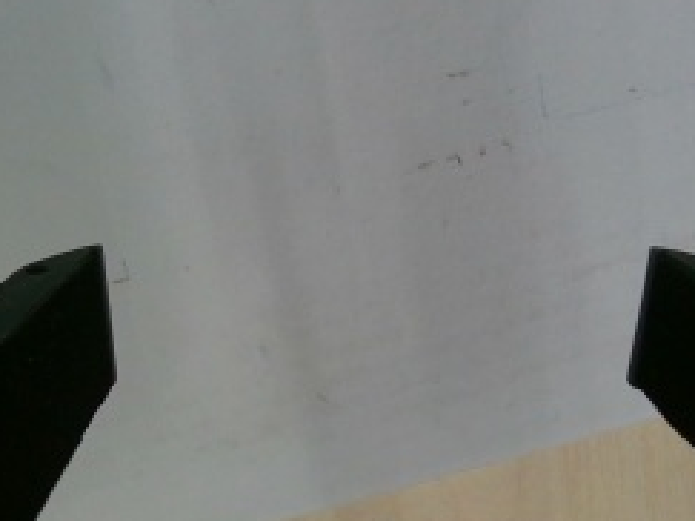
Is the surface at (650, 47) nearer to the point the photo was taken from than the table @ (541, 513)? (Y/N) Y
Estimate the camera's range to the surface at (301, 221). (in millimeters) About 209 millimeters.
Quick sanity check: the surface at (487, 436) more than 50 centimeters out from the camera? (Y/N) N
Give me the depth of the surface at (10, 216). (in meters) I'd estimate 0.19 meters.
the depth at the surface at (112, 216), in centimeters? Roughly 20 centimeters.
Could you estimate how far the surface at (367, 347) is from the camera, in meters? Maybe 0.22 meters.
